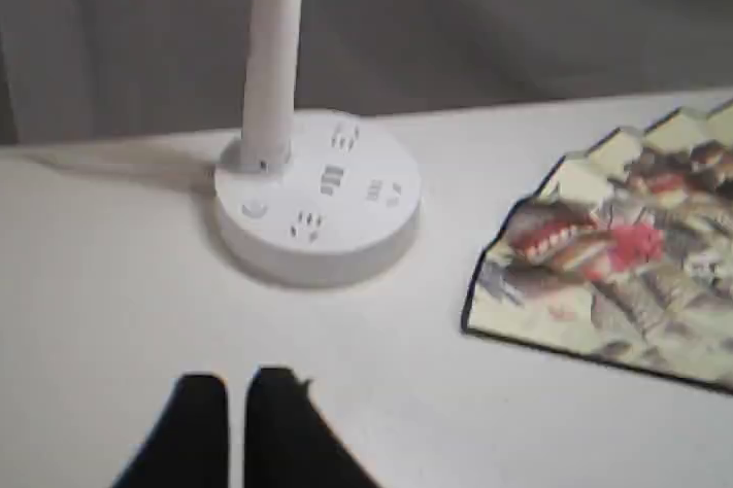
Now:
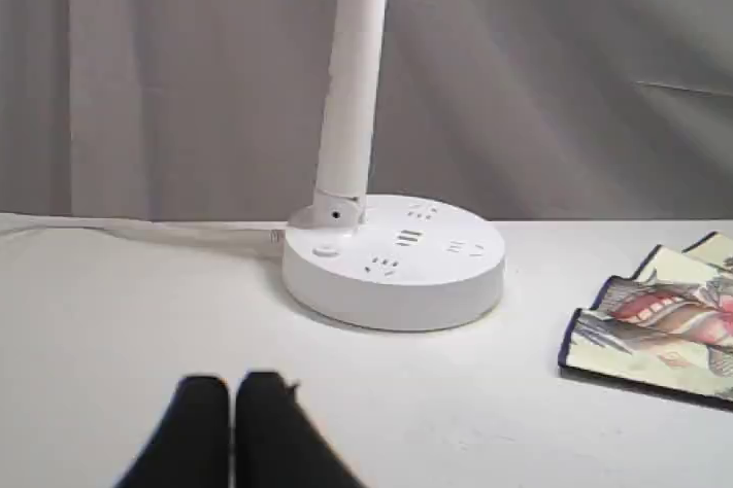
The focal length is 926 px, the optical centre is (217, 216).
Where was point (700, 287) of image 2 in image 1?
[596, 207]
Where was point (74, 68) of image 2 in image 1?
out of view
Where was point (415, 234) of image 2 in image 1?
[338, 172]
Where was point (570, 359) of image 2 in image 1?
[471, 320]
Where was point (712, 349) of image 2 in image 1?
[597, 293]
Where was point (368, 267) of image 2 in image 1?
[294, 227]
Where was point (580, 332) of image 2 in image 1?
[483, 283]
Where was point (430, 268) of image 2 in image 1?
[350, 228]
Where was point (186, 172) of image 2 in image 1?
out of view
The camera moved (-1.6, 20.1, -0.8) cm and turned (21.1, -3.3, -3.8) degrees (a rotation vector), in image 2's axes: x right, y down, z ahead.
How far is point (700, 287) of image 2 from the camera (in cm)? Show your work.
Match in image 1: (596, 207)
Lens distortion: small
Corrected for the turn = (596, 207) rotated by (-21.1, 3.3, 3.8) degrees = (679, 598)
Parallax in y = 598 - 287 = 311 px
Pixels from centre = 598 - 216 = 382 px
Depth = (focal length * move down - pixels from centre * move ahead) / parallax = (926 * 20.1 - 382 * (-0.8)) / 311 = (18612.6 - (-305.6)) / 311 = 18918.2 / 311 = 60.8 cm
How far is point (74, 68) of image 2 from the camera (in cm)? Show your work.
Match in image 1: out of view, so can't triangulate
Estimated depth ≈ 142.2 cm
